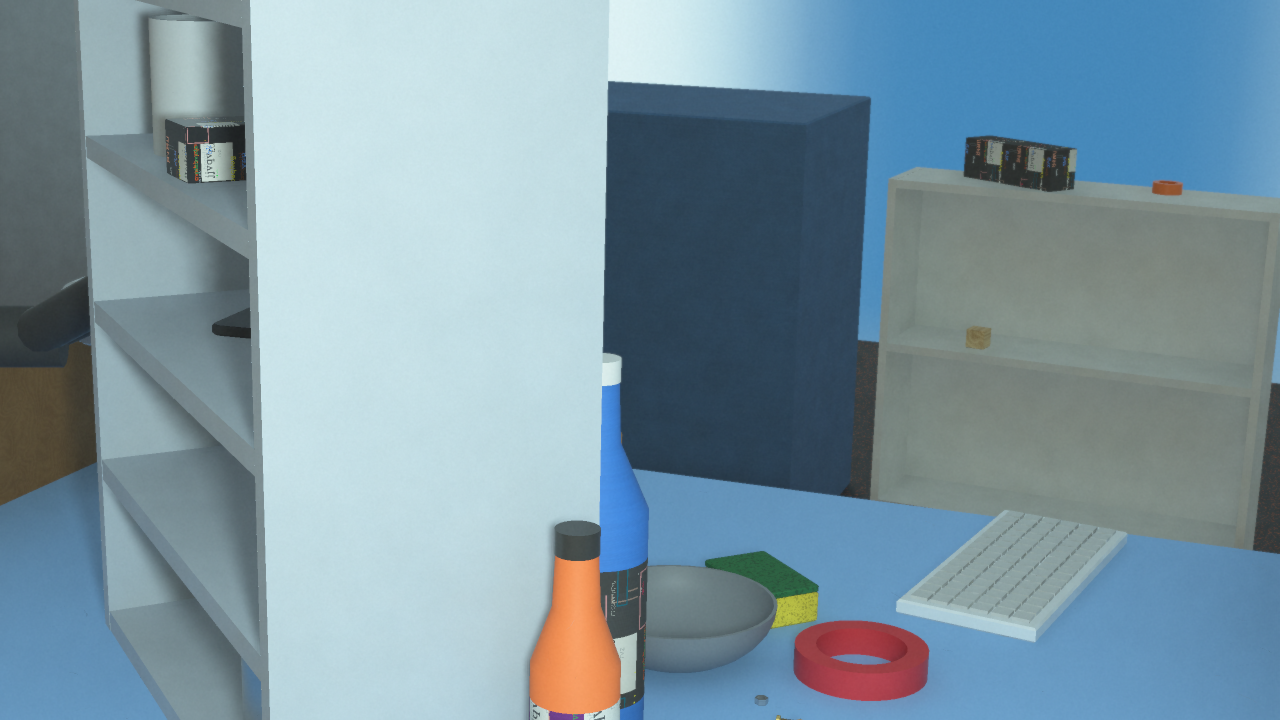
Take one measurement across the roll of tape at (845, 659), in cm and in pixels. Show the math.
True size ≈ 10.8 cm
Edges: (794, 657), (927, 663)
Apparent size = √((927 − 794)² + (663 − 657)²) = 133 px
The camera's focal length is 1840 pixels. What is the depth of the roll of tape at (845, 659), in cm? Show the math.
Distance = focal length × true size / apparent size = 1840 × 10.8 / 133 = 149.4 cm
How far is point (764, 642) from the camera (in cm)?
159.8
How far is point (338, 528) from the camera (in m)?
1.149
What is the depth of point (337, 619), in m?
1.163
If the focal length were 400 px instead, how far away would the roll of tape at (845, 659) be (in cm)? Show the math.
Distance = focal length × true size / apparent size = 400 × 10.8 / 133 = 32.5 cm
